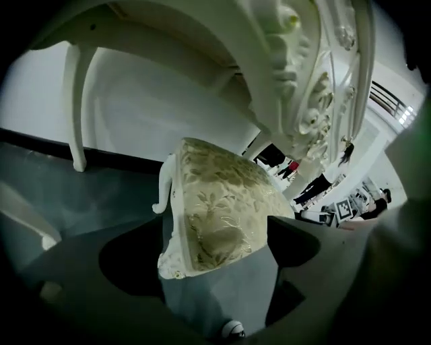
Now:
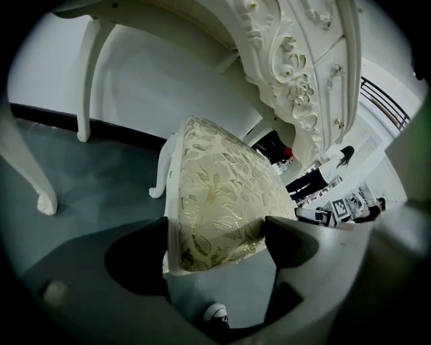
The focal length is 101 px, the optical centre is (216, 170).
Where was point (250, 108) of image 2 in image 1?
[248, 124]
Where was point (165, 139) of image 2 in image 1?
[162, 162]
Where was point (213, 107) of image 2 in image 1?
[210, 126]
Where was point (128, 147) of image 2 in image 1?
[127, 174]
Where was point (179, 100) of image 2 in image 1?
[174, 122]
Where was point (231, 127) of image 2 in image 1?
[230, 143]
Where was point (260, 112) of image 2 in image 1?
[259, 127]
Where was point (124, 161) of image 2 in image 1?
[124, 189]
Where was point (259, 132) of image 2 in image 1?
[259, 146]
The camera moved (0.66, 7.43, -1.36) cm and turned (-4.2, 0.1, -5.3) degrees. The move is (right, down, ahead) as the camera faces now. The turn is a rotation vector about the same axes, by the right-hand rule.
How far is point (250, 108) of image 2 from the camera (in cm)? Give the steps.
Same point in image 1: (248, 124)
Lens distortion: too large to triangulate
Depth ≈ 53.9 cm
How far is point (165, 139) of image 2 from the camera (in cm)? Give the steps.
Same point in image 1: (162, 162)
Lens distortion: too large to triangulate
Depth ≈ 58.5 cm
